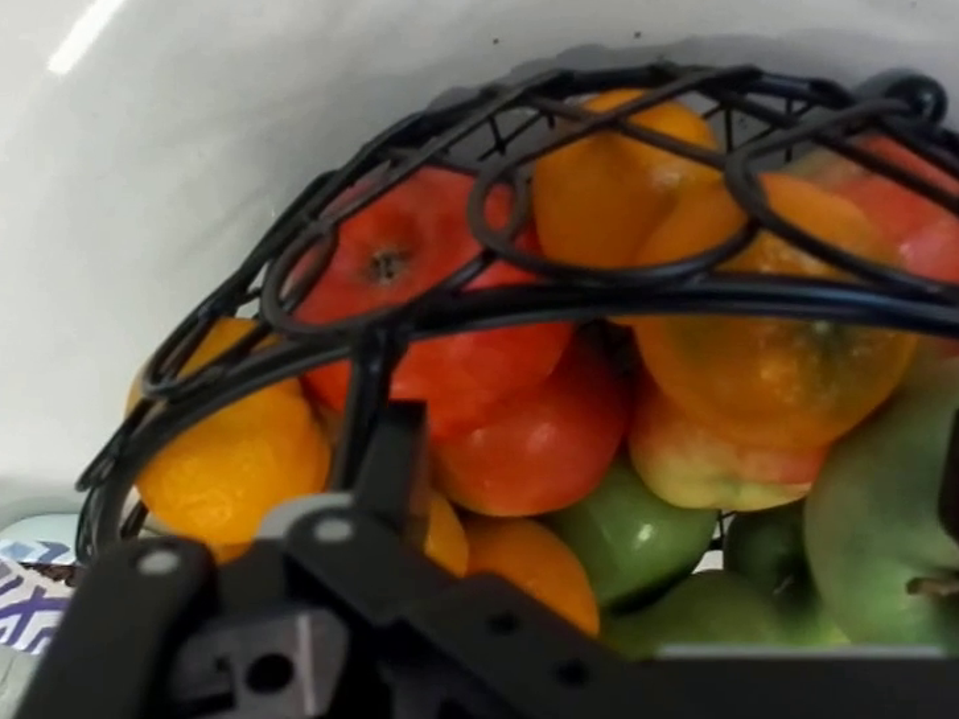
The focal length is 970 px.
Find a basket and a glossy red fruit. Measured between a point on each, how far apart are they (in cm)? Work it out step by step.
Basket: pixel (679, 296), depth ≈ 15.3 cm
Glossy red fruit: pixel (527, 448), depth ≈ 22.4 cm
Gap in the image plane ≈ 3.9 cm
Depth gap = 22.4 - 15.3 = 7.1 cm
Straight-line distance = sqrt(gap in the image plane^2 + depth gap^2) = sqrt(3.9^2 + 7.1^2) = 8.1 cm
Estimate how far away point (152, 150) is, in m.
0.274
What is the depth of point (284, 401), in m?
0.208
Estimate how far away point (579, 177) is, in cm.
20.3
